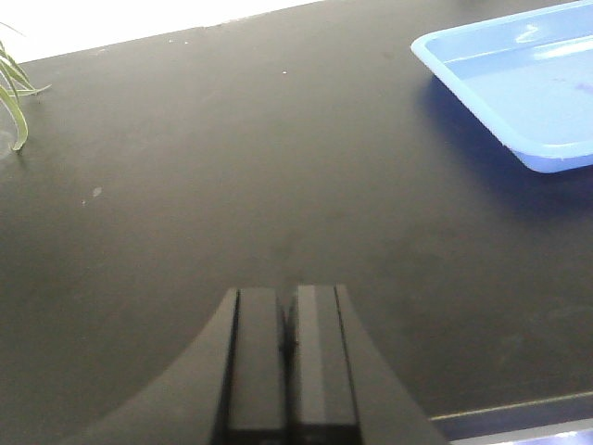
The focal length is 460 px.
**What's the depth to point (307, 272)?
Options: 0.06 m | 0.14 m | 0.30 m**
0.30 m

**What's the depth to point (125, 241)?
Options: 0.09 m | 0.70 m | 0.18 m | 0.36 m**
0.36 m

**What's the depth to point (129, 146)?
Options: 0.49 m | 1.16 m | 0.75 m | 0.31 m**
0.49 m

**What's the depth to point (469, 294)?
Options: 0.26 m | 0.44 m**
0.26 m

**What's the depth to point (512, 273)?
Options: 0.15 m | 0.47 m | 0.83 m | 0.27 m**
0.27 m

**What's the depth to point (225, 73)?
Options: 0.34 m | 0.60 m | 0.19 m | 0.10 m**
0.60 m

